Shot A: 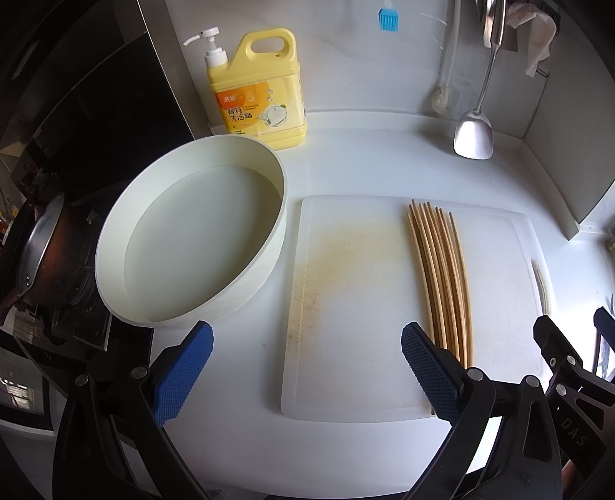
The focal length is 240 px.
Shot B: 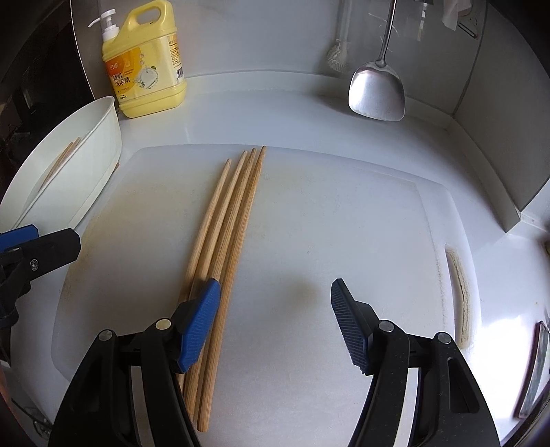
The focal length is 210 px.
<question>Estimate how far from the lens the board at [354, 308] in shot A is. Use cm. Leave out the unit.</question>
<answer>23.7</answer>
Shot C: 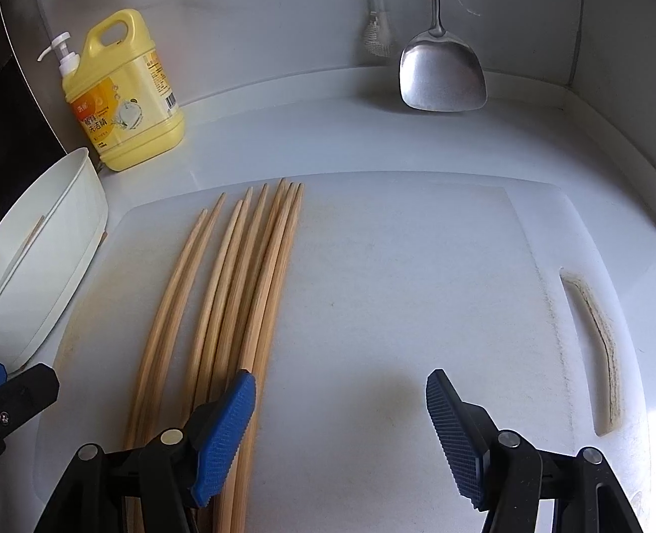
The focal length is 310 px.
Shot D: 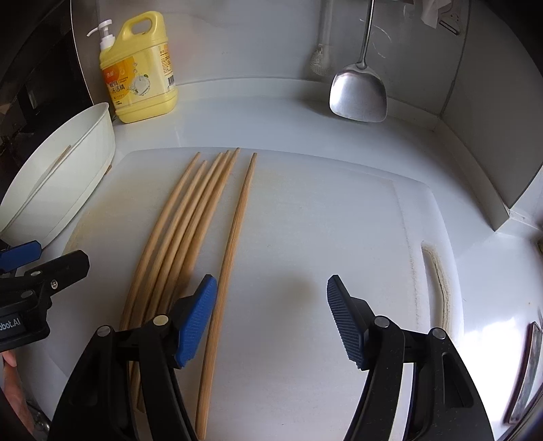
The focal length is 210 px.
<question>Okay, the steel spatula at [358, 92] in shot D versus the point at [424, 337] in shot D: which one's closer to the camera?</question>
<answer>point at [424, 337] in shot D</answer>
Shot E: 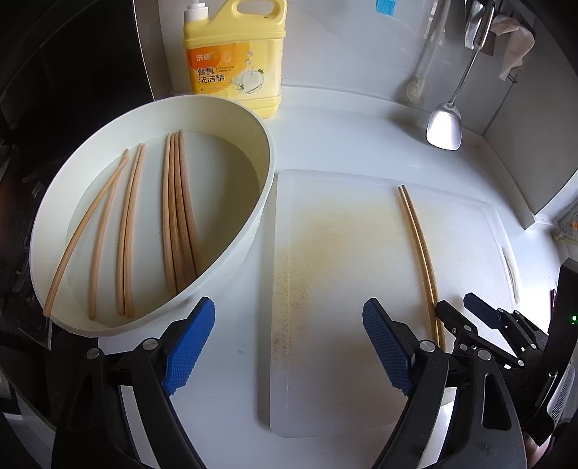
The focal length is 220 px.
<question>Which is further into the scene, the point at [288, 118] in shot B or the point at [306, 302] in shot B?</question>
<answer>point at [288, 118] in shot B</answer>
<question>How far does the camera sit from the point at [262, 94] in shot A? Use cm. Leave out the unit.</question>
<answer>28.4</answer>
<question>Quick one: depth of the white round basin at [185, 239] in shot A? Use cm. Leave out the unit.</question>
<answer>28.8</answer>
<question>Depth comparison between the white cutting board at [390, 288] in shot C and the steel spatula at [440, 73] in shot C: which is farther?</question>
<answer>steel spatula</answer>
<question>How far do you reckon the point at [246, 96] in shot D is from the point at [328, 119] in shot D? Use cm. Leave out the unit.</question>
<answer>16.8</answer>
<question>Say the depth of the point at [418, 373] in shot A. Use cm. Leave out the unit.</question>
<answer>8.6</answer>
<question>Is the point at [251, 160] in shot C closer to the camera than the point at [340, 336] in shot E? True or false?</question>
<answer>False</answer>
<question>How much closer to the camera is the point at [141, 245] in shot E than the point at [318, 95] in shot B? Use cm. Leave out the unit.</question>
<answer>13.5</answer>
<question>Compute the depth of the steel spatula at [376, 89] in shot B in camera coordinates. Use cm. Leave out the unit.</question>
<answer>23.1</answer>
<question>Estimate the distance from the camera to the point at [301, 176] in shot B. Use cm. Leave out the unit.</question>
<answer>18.2</answer>
